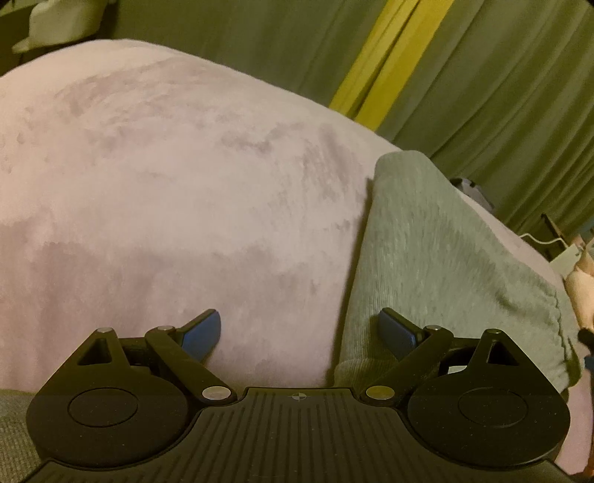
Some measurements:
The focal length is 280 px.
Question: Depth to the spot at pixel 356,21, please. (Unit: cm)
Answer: 79.9 cm

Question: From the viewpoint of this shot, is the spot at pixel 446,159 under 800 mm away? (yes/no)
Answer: no

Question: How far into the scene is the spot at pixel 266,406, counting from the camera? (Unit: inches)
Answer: 2.3 in

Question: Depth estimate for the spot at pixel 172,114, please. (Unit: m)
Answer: 0.270 m

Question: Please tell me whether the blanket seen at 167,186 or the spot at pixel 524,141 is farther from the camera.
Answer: the spot at pixel 524,141

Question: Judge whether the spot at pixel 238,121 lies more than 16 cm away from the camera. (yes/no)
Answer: yes

